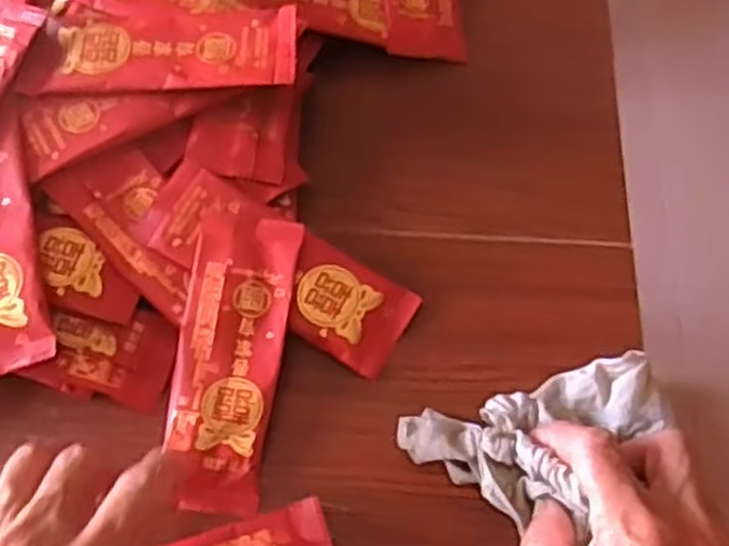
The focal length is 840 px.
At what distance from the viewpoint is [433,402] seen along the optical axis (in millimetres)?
399

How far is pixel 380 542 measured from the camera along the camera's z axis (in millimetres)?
376

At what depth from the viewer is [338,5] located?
0.478 meters

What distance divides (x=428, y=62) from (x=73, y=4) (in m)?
0.197

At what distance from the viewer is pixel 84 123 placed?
16.41 inches

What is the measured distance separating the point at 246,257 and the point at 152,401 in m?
0.080

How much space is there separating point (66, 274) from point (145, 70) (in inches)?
4.19

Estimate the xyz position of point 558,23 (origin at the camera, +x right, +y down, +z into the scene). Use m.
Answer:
(0.117, -0.151, 0.499)

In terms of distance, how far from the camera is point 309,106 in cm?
47.3

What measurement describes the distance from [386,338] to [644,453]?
130 millimetres

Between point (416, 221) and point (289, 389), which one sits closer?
point (289, 389)

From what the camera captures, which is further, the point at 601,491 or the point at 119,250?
the point at 119,250

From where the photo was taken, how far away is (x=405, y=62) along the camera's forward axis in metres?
0.492

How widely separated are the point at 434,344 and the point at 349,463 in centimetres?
7.0

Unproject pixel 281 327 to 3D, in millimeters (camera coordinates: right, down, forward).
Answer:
(-39, 25, 398)

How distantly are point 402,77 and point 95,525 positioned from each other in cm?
30.1

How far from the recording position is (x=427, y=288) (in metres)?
0.424

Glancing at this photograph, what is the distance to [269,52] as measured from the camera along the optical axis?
1.377ft

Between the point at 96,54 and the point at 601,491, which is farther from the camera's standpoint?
the point at 96,54

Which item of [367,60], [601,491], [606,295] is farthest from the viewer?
[367,60]

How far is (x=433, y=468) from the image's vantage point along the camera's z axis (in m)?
0.383

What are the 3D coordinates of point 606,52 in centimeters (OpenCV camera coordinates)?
(14.5, -13.2, 49.2)

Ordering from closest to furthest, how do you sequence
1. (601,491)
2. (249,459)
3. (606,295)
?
(601,491)
(249,459)
(606,295)
